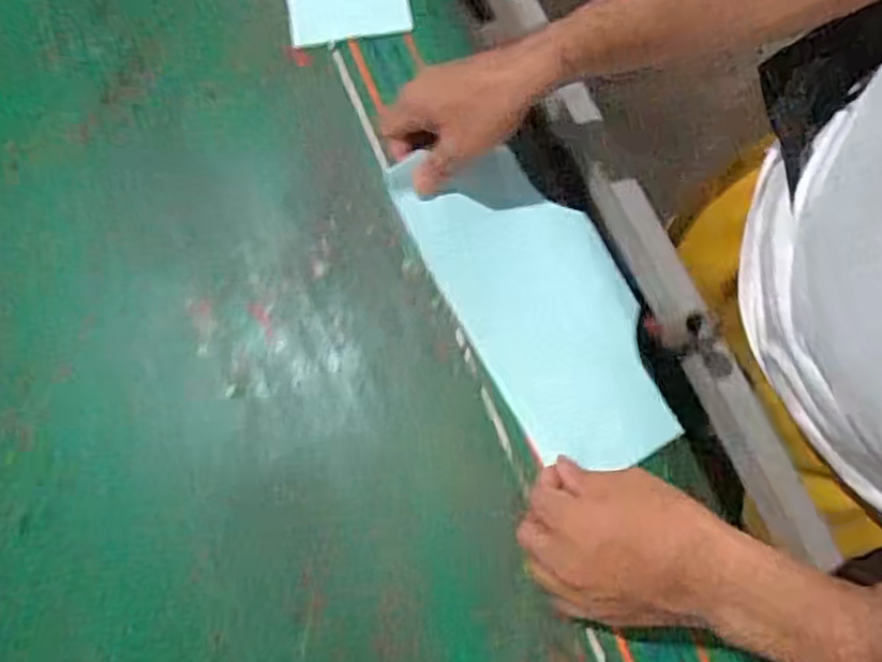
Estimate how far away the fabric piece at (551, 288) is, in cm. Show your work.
Endpoints: (423, 152), (606, 470)
Actual size ~ 28.2 cm
Size in pixels = sqrt((606 - 423)**2 + (470 - 152)**2) = 367 px
Focal length ~ 760 px
Distance = focal length * actual size / size in pixels = 760 * 28.2 / 367 = 58.4 cm
